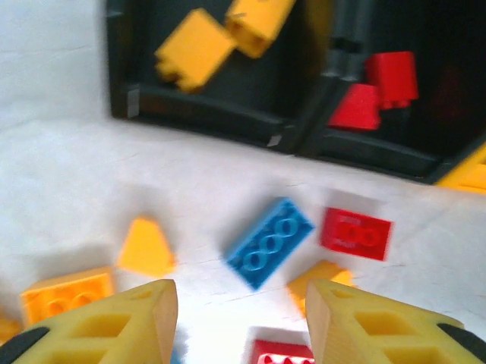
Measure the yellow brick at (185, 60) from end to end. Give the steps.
Real span ≈ 4.9 cm
Endpoints: (168, 81), (218, 24)
Span in the image = √((218 − 168)² + (81 − 24)²) = 76 px
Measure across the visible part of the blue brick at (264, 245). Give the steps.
Real span ≈ 6.2 cm
Endpoints: (238, 273), (298, 211)
Span in the image = √((298 − 238)² + (273 − 211)²) = 86 px
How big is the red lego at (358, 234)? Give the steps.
Real span ≈ 5.1 cm
Endpoints: (324, 227), (387, 240)
Span in the image = √((387 − 324)² + (240 − 227)²) = 64 px
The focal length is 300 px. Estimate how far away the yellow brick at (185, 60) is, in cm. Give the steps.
Depth = focal length × real span / span in the image = 300 × 4.9 / 76 = 19.3 cm
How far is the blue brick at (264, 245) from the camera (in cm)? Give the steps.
Depth = focal length × real span / span in the image = 300 × 6.2 / 86 = 21.6 cm
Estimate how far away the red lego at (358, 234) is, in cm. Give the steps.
Depth = focal length × real span / span in the image = 300 × 5.1 / 64 = 23.9 cm
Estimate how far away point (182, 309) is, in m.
0.22
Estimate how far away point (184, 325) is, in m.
0.22
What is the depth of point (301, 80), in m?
0.18
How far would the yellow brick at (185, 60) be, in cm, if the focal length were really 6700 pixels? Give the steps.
Depth = focal length × real span / span in the image = 6700 × 4.9 / 76 = 432.0 cm
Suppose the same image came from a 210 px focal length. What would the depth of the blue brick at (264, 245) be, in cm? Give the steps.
Depth = focal length × real span / span in the image = 210 × 6.2 / 86 = 15.1 cm
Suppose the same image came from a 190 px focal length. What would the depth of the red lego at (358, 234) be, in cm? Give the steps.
Depth = focal length × real span / span in the image = 190 × 5.1 / 64 = 15.1 cm
